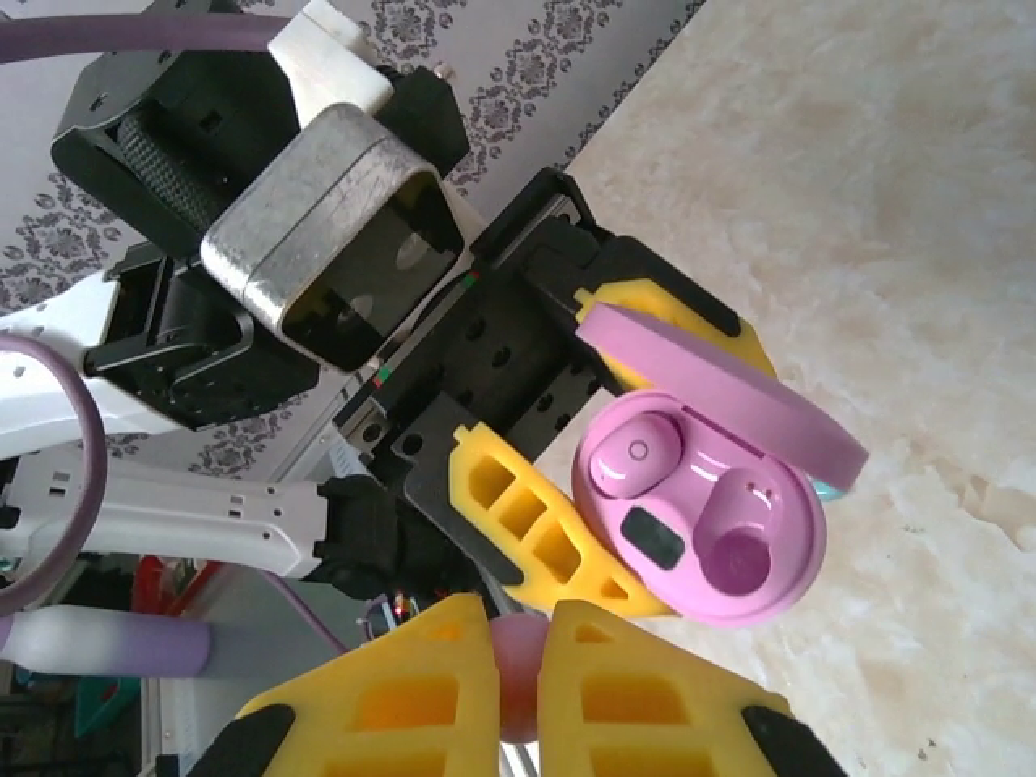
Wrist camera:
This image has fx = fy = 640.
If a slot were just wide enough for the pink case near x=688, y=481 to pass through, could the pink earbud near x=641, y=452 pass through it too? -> yes
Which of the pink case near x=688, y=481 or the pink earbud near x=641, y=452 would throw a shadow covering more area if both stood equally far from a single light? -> the pink case
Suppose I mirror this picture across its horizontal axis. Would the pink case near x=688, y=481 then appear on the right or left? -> right
